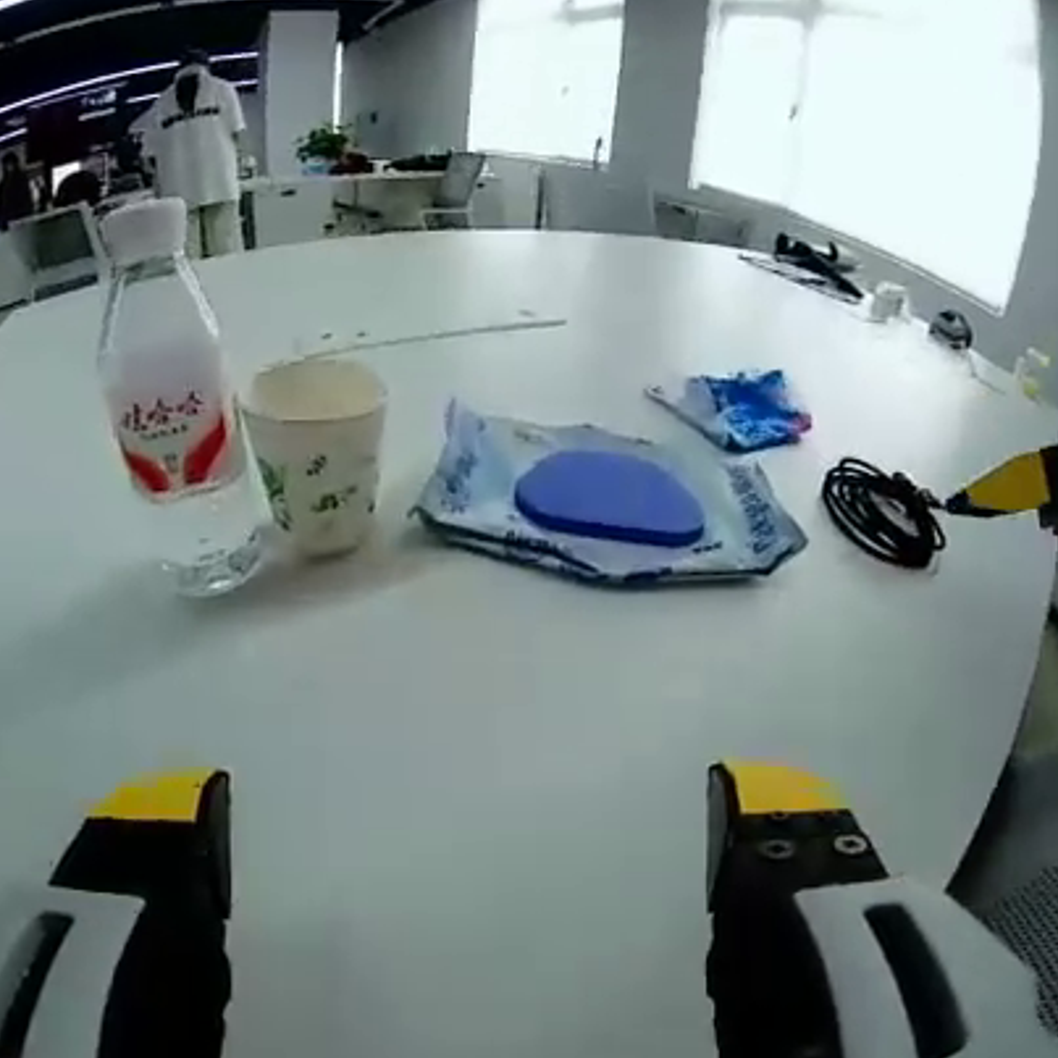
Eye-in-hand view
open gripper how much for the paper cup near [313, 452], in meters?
0.055 m

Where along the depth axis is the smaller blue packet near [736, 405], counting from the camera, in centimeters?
42.4 cm

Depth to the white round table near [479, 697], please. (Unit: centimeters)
21.7 cm

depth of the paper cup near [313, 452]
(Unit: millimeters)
228 mm

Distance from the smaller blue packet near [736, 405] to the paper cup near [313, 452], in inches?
14.2 in

